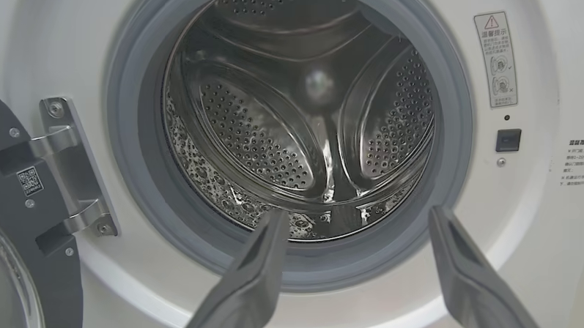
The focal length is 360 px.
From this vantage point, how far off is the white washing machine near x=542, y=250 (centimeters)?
33.6 cm.
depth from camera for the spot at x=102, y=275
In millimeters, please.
422 mm.
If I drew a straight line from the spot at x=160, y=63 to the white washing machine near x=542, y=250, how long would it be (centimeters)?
43.3 cm.
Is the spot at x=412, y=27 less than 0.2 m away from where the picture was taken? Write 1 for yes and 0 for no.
0
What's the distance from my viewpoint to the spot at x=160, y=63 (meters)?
0.371 m.
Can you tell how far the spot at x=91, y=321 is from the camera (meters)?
0.464 m.
